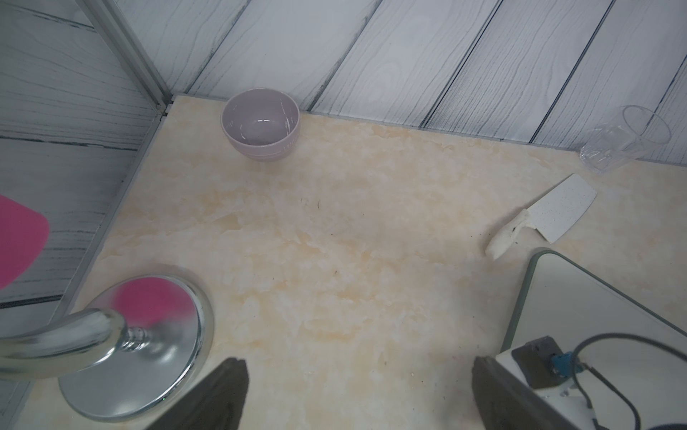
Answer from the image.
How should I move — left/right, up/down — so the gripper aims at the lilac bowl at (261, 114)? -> 14.3 cm left and 5.4 cm up, then it's aligned.
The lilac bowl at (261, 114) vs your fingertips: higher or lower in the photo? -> The lilac bowl at (261, 114) is higher in the photo.
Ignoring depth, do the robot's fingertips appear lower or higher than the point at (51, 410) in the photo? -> The robot's fingertips are higher in the photo.
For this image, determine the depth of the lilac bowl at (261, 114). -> About 40.1 cm.
